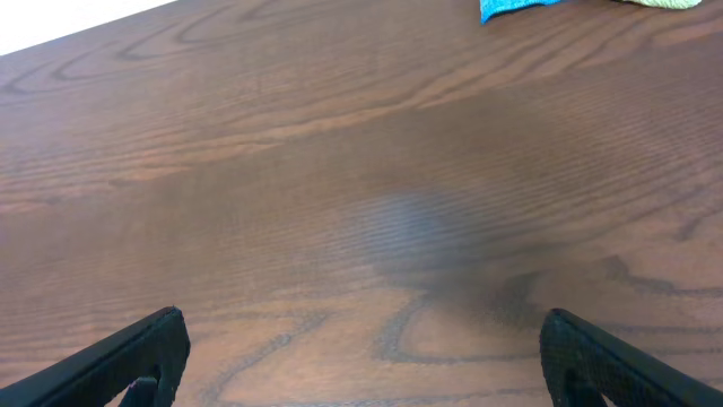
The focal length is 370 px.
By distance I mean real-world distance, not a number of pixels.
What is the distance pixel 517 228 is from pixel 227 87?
1.171ft

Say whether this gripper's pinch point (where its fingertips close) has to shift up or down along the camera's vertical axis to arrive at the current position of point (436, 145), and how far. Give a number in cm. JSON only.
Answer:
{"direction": "up", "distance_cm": 8.7}

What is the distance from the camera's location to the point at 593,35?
1.168 feet

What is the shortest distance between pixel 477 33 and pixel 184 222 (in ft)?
1.181

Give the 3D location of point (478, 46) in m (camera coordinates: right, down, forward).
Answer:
(0.126, -0.162, 0.381)

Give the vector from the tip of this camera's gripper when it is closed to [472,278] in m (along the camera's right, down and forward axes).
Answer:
(0.085, 0.022, 0.178)

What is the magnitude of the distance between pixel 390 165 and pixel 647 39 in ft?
0.885

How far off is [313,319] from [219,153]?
21.0cm

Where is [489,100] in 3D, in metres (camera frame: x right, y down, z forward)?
(0.124, -0.096, 0.346)

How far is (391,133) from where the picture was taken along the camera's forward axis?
35.2 centimetres

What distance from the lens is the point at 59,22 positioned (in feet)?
1.941

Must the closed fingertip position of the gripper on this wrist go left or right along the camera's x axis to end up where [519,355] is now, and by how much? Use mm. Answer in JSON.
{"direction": "right", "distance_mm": 107}

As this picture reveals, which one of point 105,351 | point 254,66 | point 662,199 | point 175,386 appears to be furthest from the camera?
point 254,66

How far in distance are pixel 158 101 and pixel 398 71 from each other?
0.299 meters

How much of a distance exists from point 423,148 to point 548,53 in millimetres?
161

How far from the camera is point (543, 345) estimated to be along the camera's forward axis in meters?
0.094

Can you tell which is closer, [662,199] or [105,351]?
[105,351]

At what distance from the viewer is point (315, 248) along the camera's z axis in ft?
1.023

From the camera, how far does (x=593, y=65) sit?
33.9cm

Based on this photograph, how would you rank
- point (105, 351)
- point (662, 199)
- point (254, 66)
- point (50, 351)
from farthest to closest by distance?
1. point (254, 66)
2. point (50, 351)
3. point (662, 199)
4. point (105, 351)

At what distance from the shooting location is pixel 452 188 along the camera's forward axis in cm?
31.1

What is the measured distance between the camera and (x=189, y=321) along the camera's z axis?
0.305m

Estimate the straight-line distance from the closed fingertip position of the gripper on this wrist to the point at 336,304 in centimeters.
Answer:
19.6

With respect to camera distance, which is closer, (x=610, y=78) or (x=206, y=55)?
(x=610, y=78)

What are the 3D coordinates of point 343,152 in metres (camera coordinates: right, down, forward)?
(-0.014, -0.048, 0.354)

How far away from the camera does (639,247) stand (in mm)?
258

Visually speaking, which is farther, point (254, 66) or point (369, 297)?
point (254, 66)
